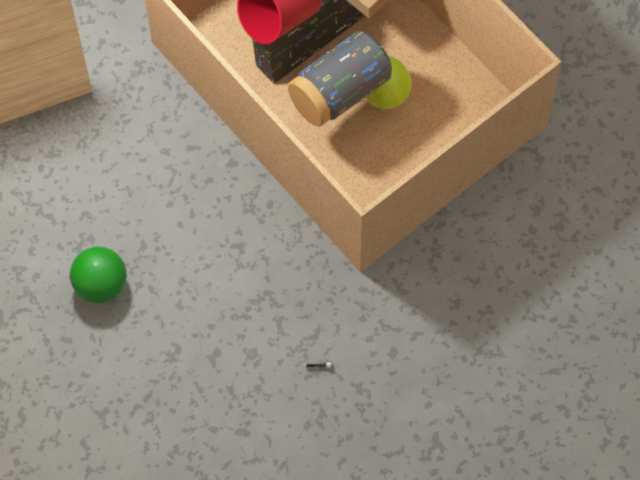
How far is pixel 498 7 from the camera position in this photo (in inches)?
98.28

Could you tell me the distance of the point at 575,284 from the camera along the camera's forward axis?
8.335 feet

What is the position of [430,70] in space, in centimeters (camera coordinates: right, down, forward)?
(13.6, -20.9, 264.6)

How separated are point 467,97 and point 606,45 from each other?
18.9cm

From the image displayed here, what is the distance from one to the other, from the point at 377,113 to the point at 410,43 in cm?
10.5

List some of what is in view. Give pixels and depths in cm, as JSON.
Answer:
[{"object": "jar", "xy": [340, 79], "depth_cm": 249.5}]

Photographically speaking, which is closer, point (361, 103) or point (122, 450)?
point (122, 450)

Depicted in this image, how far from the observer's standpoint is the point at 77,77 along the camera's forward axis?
259.2 centimetres

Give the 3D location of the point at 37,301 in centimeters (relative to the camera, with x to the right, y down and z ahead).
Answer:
(-33.4, 7.3, 253.7)

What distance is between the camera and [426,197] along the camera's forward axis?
2.503 metres

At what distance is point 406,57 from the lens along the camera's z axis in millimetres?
2653

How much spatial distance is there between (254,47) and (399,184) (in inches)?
12.29

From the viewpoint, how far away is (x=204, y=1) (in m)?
2.665

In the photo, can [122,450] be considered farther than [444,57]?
No

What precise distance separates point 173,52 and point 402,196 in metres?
0.369

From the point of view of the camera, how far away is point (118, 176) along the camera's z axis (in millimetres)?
2598

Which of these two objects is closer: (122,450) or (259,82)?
(122,450)

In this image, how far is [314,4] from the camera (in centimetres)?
253.0
